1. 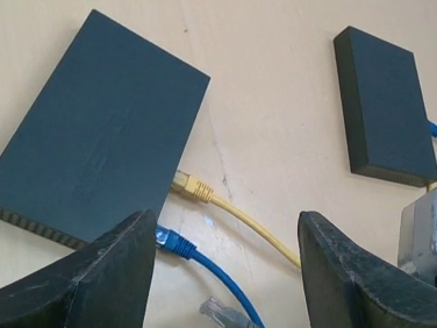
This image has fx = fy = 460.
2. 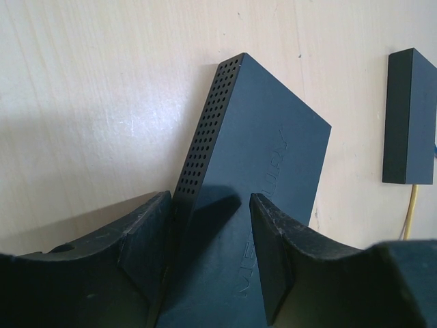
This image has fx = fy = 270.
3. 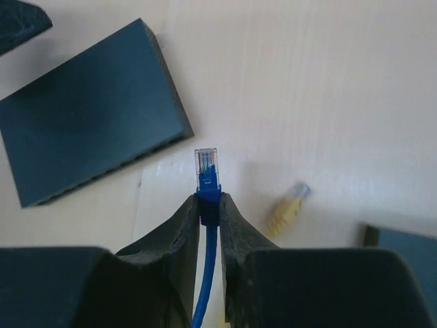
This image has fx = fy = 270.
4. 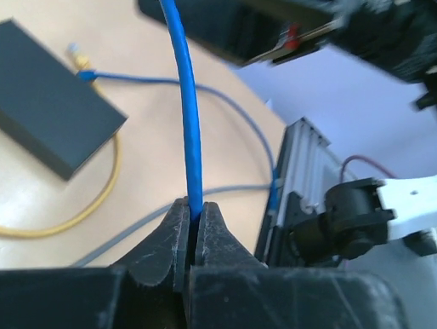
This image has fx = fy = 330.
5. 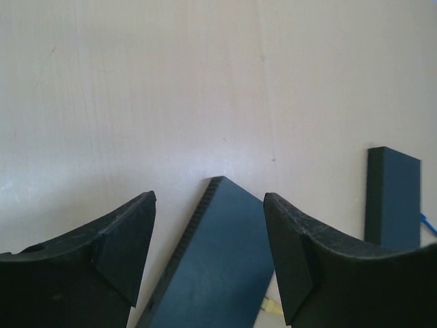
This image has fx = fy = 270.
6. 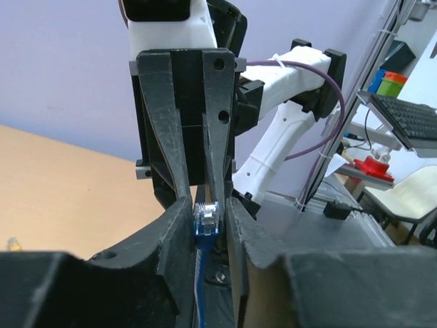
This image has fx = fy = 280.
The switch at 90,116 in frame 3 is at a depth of 0.222 m.
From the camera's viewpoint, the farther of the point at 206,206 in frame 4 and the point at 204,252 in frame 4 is the point at 206,206 in frame 4.
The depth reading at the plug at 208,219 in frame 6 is 0.144 m.
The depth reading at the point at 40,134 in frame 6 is 0.804 m.
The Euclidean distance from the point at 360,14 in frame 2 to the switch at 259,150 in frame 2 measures 0.224 m.
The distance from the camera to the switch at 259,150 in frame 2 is 0.159 m.
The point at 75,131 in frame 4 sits 0.324 m from the camera.
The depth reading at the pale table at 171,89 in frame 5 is 0.259 m.
